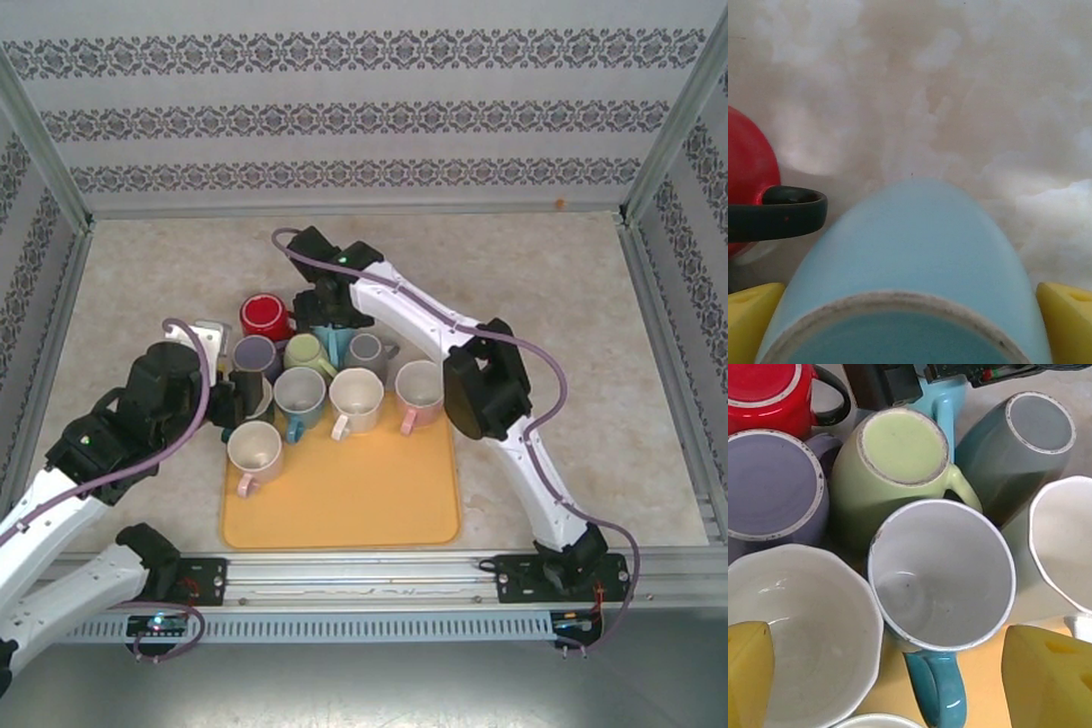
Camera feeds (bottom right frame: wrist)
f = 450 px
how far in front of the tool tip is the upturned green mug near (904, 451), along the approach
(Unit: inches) About 7.1 inches.
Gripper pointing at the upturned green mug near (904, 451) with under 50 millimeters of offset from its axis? Yes
